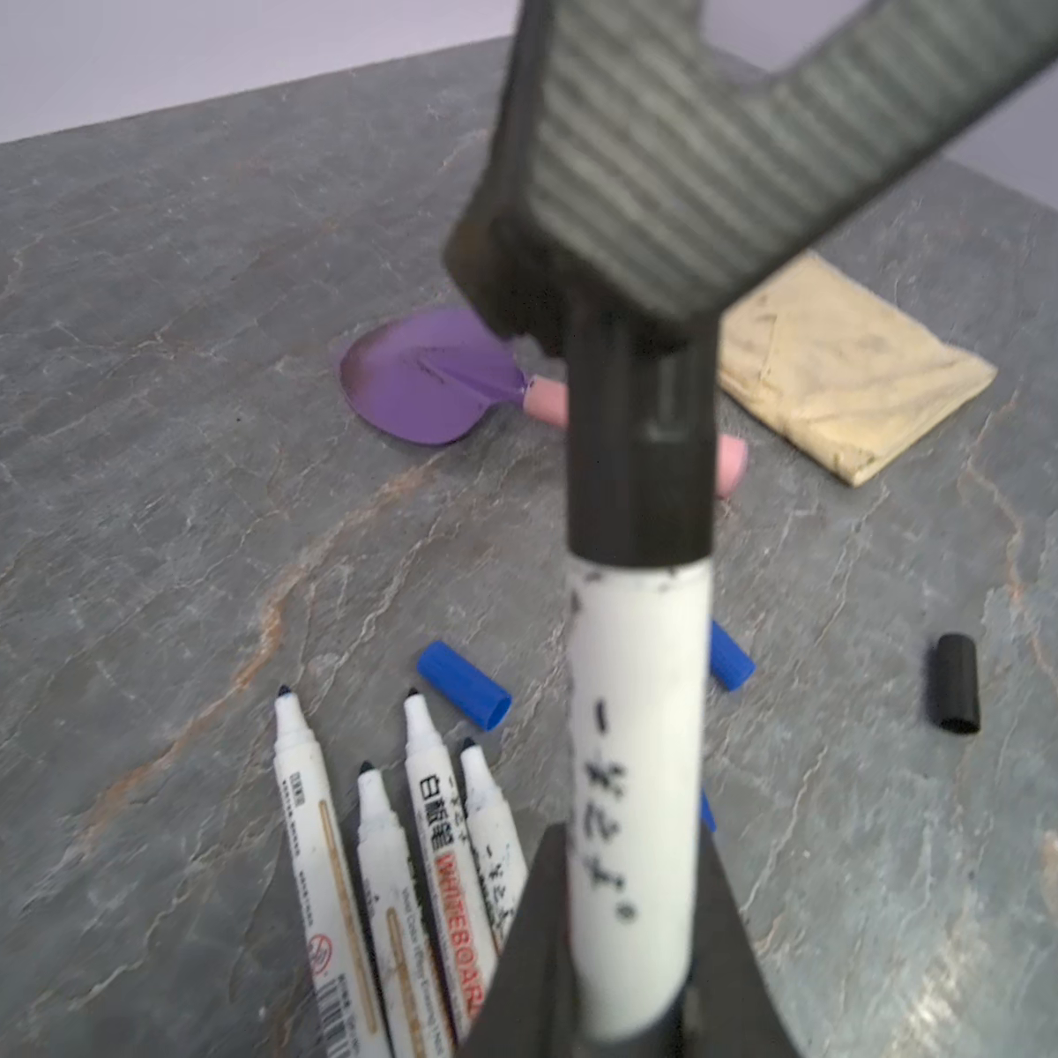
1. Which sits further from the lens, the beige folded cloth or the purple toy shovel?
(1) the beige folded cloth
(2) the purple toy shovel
(1) the beige folded cloth
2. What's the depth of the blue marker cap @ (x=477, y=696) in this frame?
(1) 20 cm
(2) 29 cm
(1) 20 cm
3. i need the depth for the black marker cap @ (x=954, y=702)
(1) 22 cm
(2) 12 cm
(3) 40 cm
(1) 22 cm
